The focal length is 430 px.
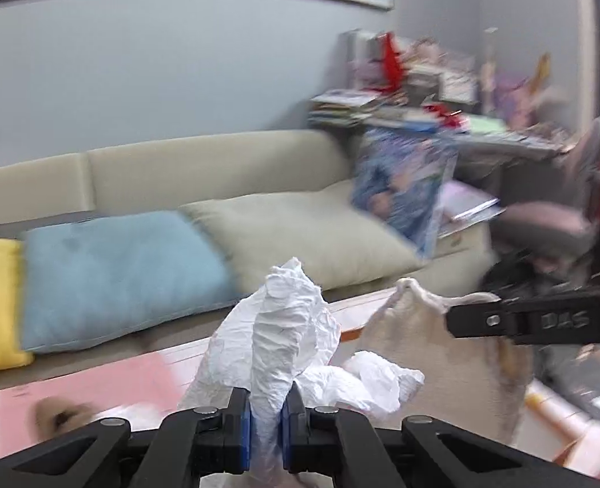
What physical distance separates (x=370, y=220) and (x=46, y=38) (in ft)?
4.099

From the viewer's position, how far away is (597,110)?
1.798m

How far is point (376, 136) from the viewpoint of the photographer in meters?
1.250

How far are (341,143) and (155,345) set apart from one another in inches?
50.45

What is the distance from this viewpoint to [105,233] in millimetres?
843

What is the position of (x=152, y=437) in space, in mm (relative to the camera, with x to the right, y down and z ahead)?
(-34, 44, 87)

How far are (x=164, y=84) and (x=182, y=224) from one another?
0.806 metres

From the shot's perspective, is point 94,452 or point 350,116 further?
point 350,116

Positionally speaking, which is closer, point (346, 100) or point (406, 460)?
point (406, 460)

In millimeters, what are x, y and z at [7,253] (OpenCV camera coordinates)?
(-640, 3, 781)

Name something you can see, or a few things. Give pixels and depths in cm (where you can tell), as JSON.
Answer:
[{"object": "white crinkled cloth", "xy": [280, 326], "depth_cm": 13.3}, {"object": "cream cloth", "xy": [429, 349]}, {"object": "blurred brown plush toy", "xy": [63, 412], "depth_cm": 37.4}]

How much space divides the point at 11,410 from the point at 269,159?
1245mm

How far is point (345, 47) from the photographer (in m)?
1.821

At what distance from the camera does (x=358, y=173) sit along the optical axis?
1278 millimetres

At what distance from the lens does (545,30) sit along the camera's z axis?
187.0 cm

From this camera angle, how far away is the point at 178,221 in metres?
0.939

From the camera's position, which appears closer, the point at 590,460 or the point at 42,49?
the point at 590,460

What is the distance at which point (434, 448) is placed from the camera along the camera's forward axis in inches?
3.03
